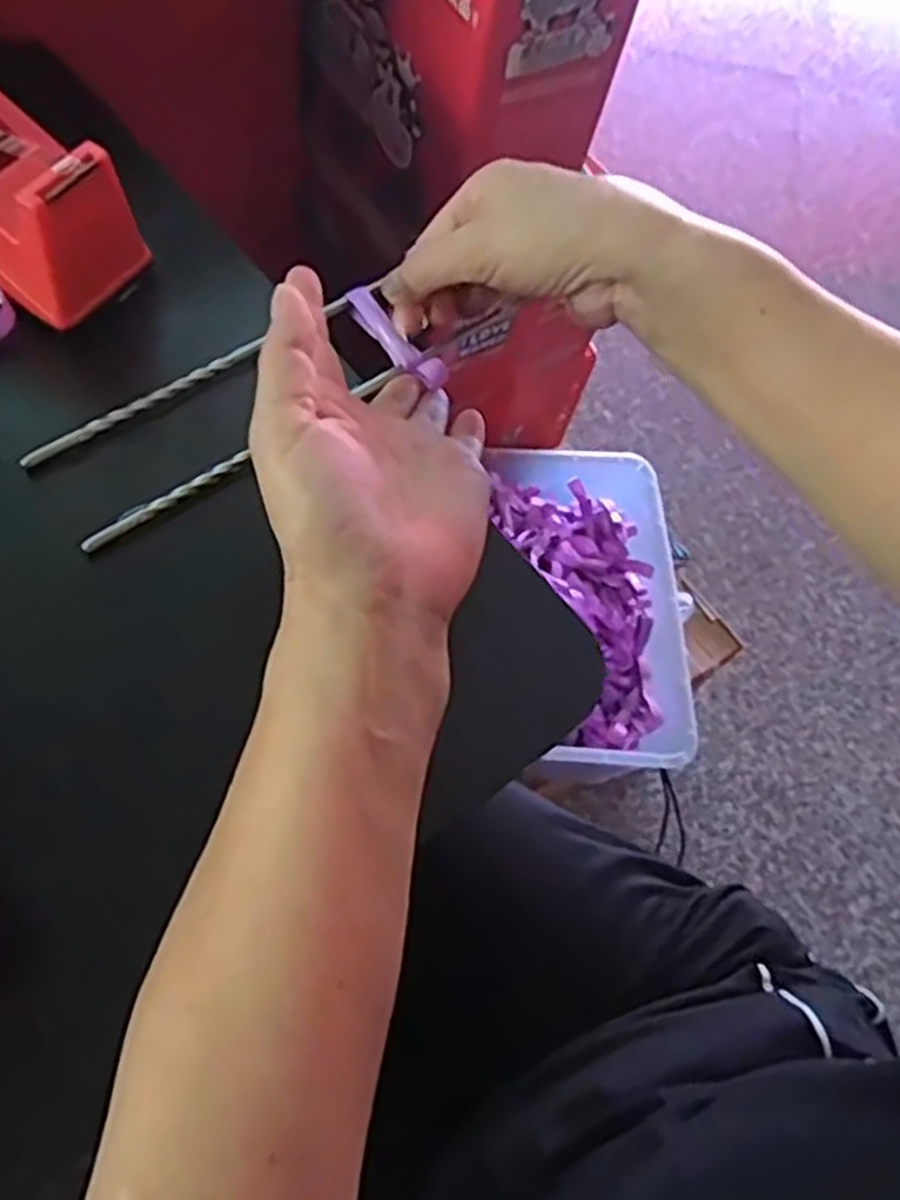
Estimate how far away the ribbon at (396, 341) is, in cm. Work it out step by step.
Edge pixels: (347, 292), (441, 387)
Actual span ≈ 6.1 cm
Span in pixels = √((441 − 347)² + (387 − 292)²) = 134 px
Focal length ≈ 890 px
Distance = focal length × actual span ÷ span in pixels = 890 × 6.1 ÷ 134 = 40.5 cm
